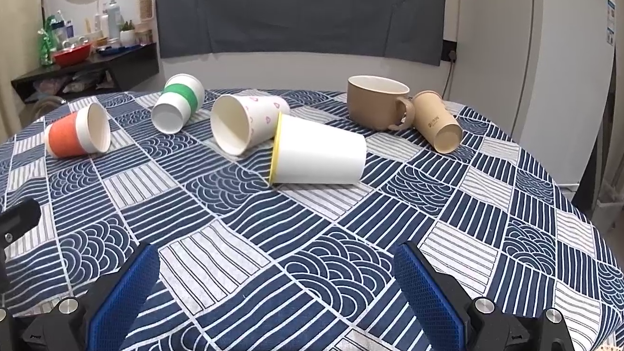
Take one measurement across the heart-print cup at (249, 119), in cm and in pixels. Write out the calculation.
Actual size ≈ 6.6 cm
Endpoints: (248, 149), (250, 95)
Size in the image = √((250 − 248)² + (149 − 95)²) = 54 px
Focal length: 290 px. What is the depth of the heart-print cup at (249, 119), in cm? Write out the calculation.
Distance from the camera = focal length × actual size ÷ size in the image = 290 × 6.6 ÷ 54 = 35.4 cm
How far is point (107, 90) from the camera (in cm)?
92.4
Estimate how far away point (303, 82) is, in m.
1.10
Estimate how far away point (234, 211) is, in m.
0.27
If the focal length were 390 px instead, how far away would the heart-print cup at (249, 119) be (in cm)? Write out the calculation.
Distance from the camera = focal length × actual size ÷ size in the image = 390 × 6.6 ÷ 54 = 47.7 cm
